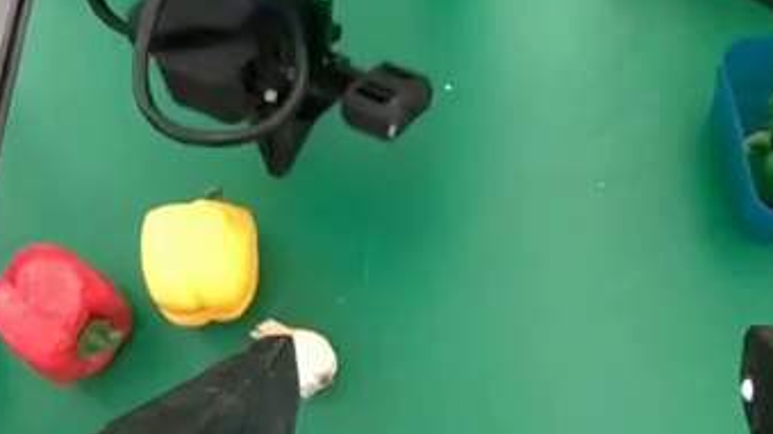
Dragging the tiny red pepper @ <60, 312> to the right in the image: away from the centre or toward the centre?
toward the centre
Which image direction, left or right, takes a centred tool away from the tiny red pepper @ <60, 312>?
right
